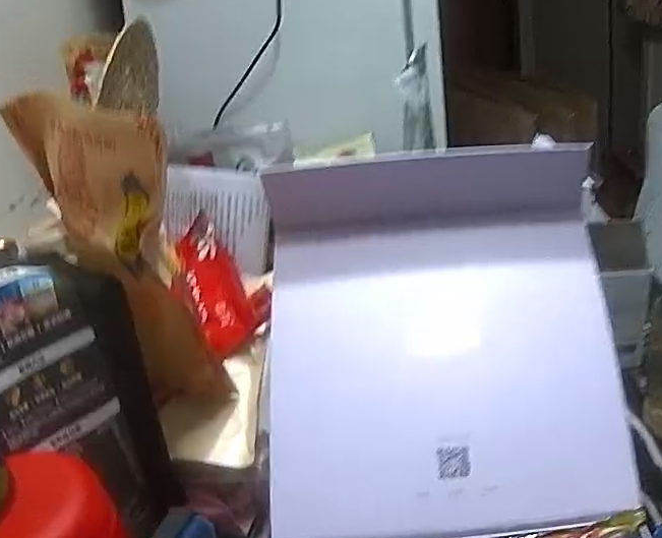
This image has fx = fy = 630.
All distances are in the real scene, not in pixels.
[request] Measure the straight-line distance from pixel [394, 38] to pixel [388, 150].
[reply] Roughly 19.0 cm.
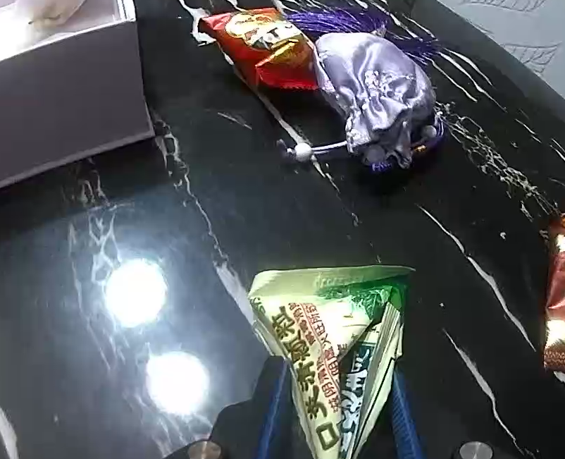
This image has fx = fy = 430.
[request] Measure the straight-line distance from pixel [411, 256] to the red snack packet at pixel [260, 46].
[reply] Roughly 11.6 cm.
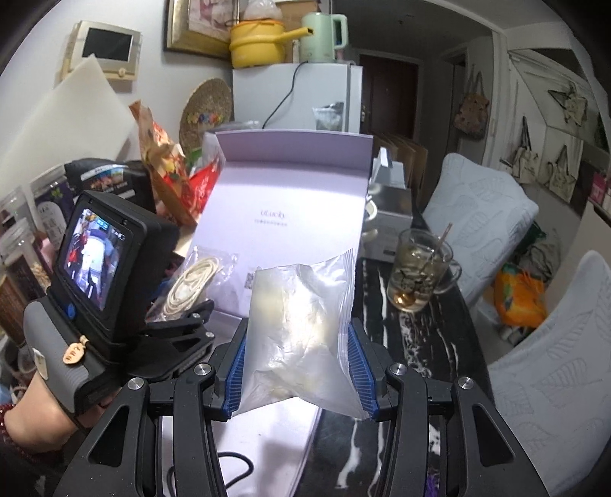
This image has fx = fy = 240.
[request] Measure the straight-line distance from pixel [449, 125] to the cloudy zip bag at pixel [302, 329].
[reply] Roughly 313.9 cm.
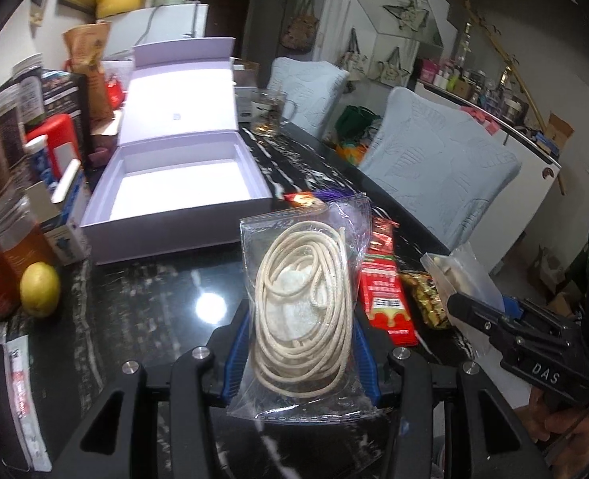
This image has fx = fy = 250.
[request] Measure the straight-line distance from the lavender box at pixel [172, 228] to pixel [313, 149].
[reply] Roughly 39.4 cm.
